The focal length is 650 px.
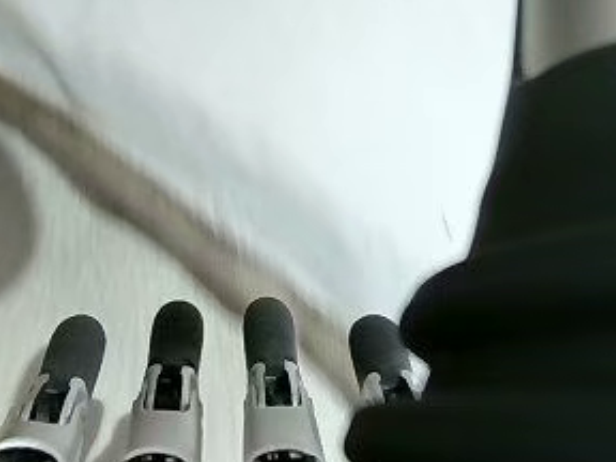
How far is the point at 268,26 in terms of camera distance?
0.981 ft

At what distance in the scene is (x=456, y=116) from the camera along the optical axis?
12.29 inches

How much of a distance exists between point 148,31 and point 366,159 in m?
0.113

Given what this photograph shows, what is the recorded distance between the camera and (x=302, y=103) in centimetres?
28.1

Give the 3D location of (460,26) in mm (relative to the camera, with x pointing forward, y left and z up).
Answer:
(361, -82, 112)

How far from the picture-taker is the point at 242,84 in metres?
0.278

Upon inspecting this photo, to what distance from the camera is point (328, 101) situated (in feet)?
0.939

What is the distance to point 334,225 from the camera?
271 mm

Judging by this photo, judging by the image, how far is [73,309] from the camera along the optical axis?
0.295 metres

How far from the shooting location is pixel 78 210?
313 mm

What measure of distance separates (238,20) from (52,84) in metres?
0.097

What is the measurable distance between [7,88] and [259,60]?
0.450 feet

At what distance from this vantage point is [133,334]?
29.2cm

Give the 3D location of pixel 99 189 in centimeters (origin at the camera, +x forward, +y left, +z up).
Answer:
(31.6, 10.5, 2.1)

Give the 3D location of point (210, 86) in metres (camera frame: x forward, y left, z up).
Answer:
(0.276, 0.043, 0.063)
